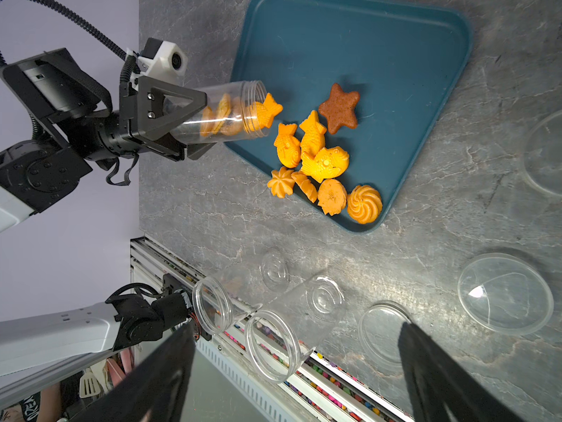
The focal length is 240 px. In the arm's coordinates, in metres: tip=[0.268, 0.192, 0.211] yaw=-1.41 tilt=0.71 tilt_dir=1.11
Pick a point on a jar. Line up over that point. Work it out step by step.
Jar: at (244, 96)
Going straight down, the gripper lands at: (403, 243)
Gap right in the image ≈ -0.146 m
Gap up in the image ≈ 0.147 m
Image right, in the arm's axes = (cos(yaw), sin(yaw)) = (cos(-1.41), sin(-1.41)) = (0.160, -0.987)
Image up, in the arm's axes = (-sin(yaw), cos(yaw)) = (0.987, 0.160)
Move = gap right · image right + gap up · image up = -0.146 · (0.160, -0.987) + 0.147 · (0.987, 0.160) = (0.122, 0.168) m
Target = tip + move = (0.268, 0.192) + (0.122, 0.168) = (0.390, 0.360) m
Distance to move = √(0.122² + 0.168²) = 0.208 m
Lined up before the move (within 0.02 m)? 0.208 ≥ 0.02, so no
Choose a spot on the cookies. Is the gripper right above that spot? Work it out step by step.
Cookies: at (316, 161)
Going straight down, the gripper lands at: (403, 243)
Gap right in the image ≈ -0.095 m
Gap up in the image ≈ 0.085 m
Image right, in the arm's axes = (cos(yaw), sin(yaw)) = (cos(-1.41), sin(-1.41)) = (0.160, -0.987)
Image up, in the arm's axes = (-sin(yaw), cos(yaw)) = (0.987, 0.160)
Move = gap right · image right + gap up · image up = -0.095 · (0.160, -0.987) + 0.085 · (0.987, 0.160) = (0.069, 0.107) m
Target = tip + move = (0.268, 0.192) + (0.069, 0.107) = (0.337, 0.299) m
Distance to move = √(0.069² + 0.107²) = 0.127 m
Lined up (within 0.02 m)? 0.127 ≥ 0.02, so no
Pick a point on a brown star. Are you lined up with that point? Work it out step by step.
Brown star: at (340, 109)
Going straight down, the gripper lands at: (403, 243)
Gap right in the image ≈ -0.068 m
Gap up in the image ≈ 0.139 m
Image right, in the arm's axes = (cos(yaw), sin(yaw)) = (cos(-1.41), sin(-1.41)) = (0.160, -0.987)
Image up, in the arm's axes = (-sin(yaw), cos(yaw)) = (0.987, 0.160)
Move = gap right · image right + gap up · image up = -0.068 · (0.160, -0.987) + 0.139 · (0.987, 0.160) = (0.126, 0.089) m
Target = tip + move = (0.268, 0.192) + (0.126, 0.089) = (0.394, 0.281) m
Distance to move = √(0.126² + 0.089²) = 0.154 m
Lined up (within 0.02 m)? 0.154 ≥ 0.02, so no
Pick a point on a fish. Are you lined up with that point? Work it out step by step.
Fish: at (267, 111)
Going straight down, the gripper lands at: (403, 243)
Gap right in the image ≈ -0.130 m
Gap up in the image ≈ 0.135 m
Image right, in the arm's axes = (cos(yaw), sin(yaw)) = (cos(-1.41), sin(-1.41)) = (0.160, -0.987)
Image up, in the arm's axes = (-sin(yaw), cos(yaw)) = (0.987, 0.160)
Move = gap right · image right + gap up · image up = -0.130 · (0.160, -0.987) + 0.135 · (0.987, 0.160) = (0.112, 0.150) m
Target = tip + move = (0.268, 0.192) + (0.112, 0.150) = (0.380, 0.342) m
Distance to move = √(0.112² + 0.150²) = 0.187 m
Lined up (within 0.02 m)? 0.187 ≥ 0.02, so no
